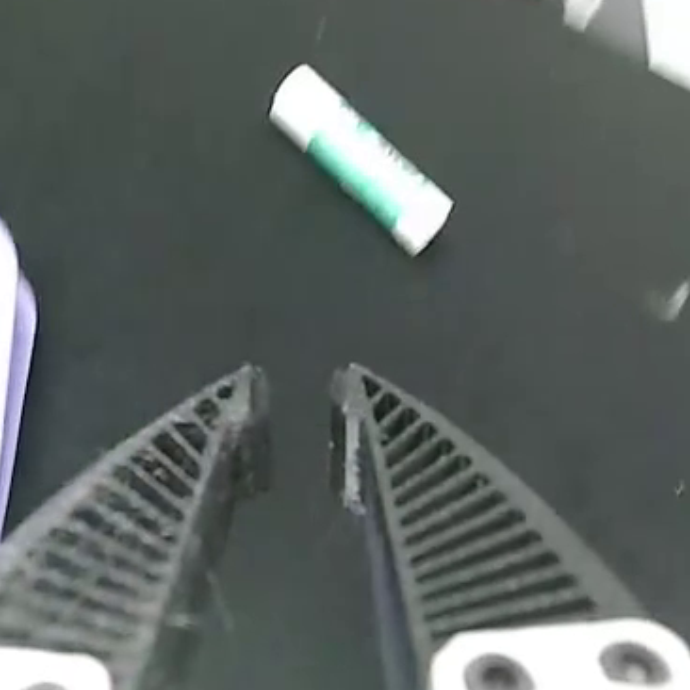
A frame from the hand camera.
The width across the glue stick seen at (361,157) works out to 2.4 cm.
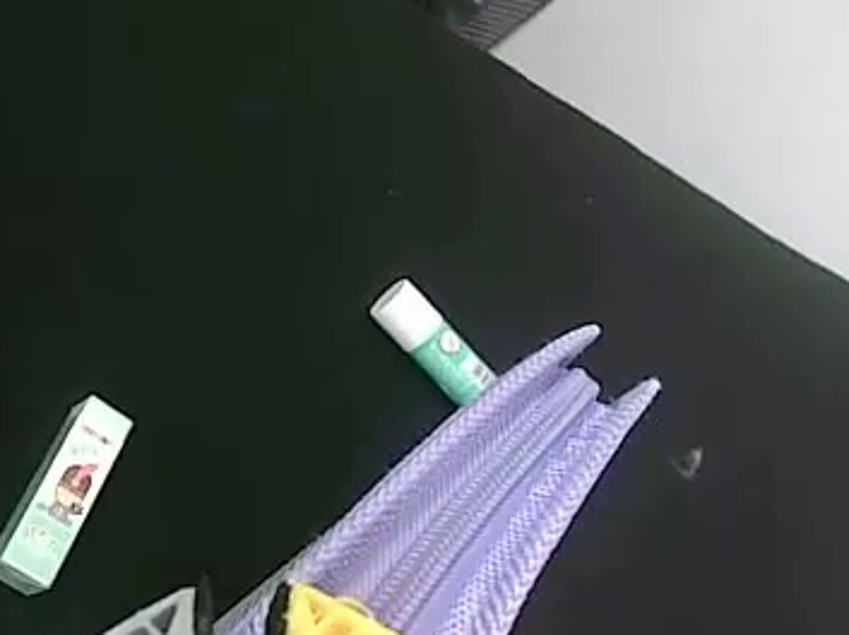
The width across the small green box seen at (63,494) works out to 2.0 cm.
